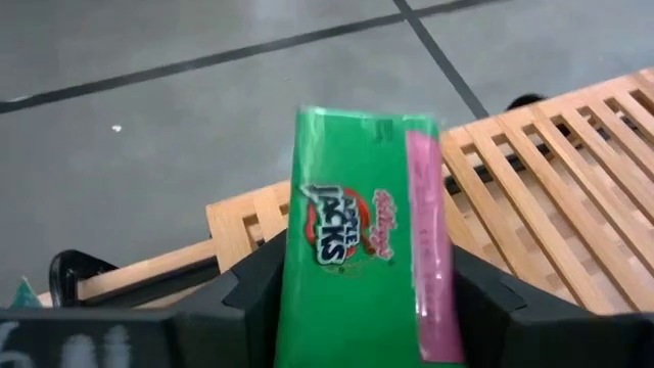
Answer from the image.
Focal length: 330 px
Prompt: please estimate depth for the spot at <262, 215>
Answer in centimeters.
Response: Approximately 21.0 cm.

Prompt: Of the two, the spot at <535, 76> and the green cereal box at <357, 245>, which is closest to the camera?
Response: The green cereal box at <357, 245> is the nearer one.

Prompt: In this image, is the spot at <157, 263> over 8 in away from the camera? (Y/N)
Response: Y

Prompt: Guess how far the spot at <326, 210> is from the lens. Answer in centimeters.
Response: Its depth is about 7.5 cm.

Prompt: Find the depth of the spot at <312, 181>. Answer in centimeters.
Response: It's about 7.8 cm away.

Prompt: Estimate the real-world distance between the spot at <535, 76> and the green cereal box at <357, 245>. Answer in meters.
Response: My estimate is 2.028 m.

